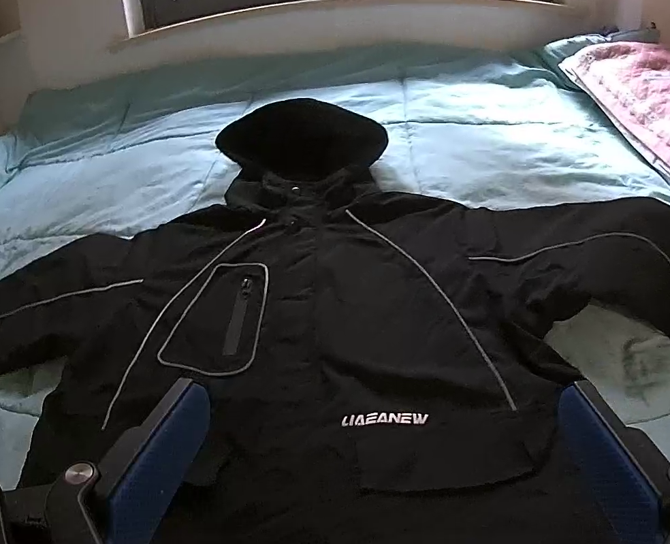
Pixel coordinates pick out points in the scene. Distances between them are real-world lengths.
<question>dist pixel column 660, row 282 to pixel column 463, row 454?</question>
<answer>11.1 inches</answer>
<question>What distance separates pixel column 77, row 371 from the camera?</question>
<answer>14.8 inches</answer>
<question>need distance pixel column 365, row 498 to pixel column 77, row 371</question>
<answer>12.4 inches</answer>
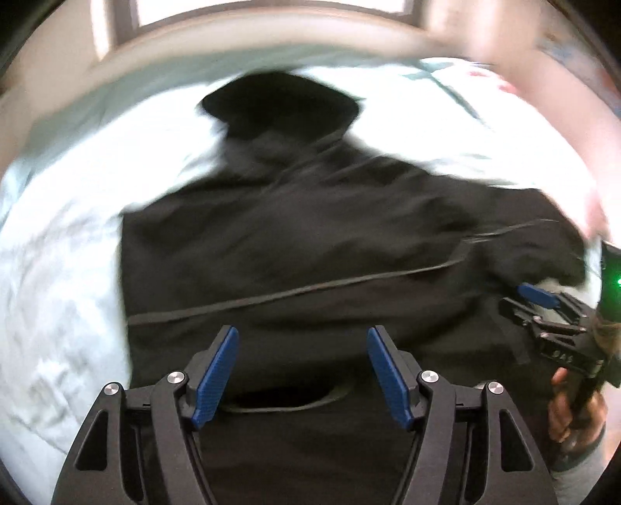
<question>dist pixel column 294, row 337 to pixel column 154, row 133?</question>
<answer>18.7 inches</answer>
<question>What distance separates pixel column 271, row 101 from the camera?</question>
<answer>12.6 inches</answer>
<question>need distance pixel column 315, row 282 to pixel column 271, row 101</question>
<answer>11.8 inches</answer>
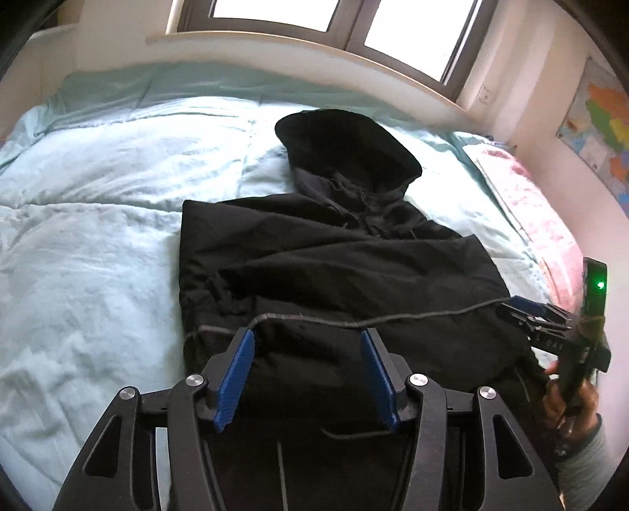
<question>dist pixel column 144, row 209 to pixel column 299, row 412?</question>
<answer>11.0 inches</answer>
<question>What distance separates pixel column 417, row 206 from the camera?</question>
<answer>17.9 inches</answer>
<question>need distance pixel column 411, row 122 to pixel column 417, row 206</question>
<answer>22.2 inches</answer>
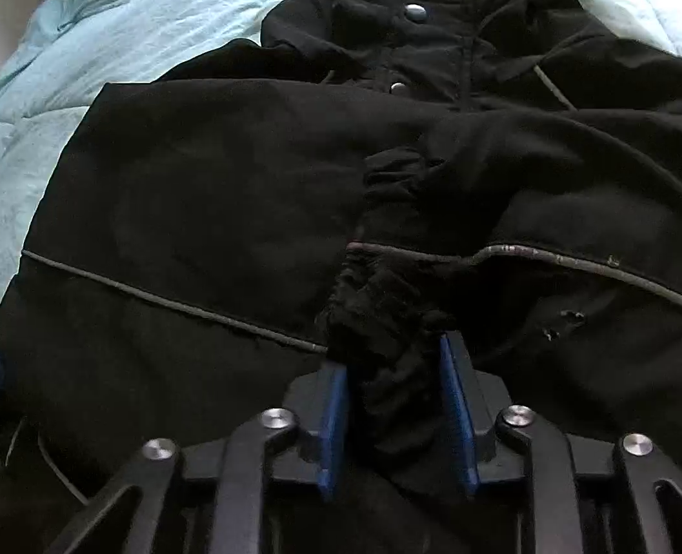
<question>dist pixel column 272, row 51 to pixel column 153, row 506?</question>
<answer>9.2 inches</answer>
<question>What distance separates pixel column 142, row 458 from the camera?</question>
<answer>2.8 inches</answer>
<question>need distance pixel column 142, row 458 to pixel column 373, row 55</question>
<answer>8.4 inches</answer>
